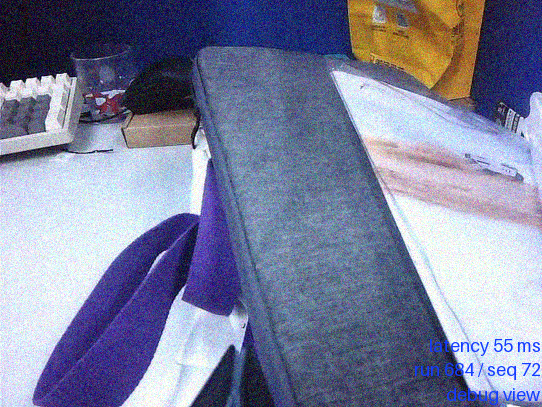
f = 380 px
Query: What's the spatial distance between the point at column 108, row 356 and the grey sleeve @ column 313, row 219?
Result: 0.118 m
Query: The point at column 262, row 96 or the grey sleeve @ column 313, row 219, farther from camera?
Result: the point at column 262, row 96
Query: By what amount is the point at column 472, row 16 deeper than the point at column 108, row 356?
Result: 0.223 m
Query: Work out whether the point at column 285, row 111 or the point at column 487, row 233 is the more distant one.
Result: the point at column 285, row 111
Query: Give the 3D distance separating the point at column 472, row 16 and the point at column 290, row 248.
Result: 0.358 m
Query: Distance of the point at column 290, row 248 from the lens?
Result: 0.191 m
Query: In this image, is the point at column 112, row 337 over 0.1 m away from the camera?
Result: yep
